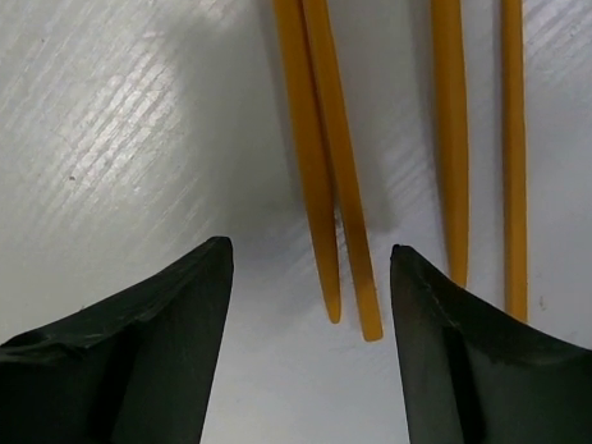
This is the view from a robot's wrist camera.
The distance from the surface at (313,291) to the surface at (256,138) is 56 mm.
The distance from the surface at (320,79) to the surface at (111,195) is 70 mm.
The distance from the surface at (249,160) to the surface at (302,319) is 61 mm.
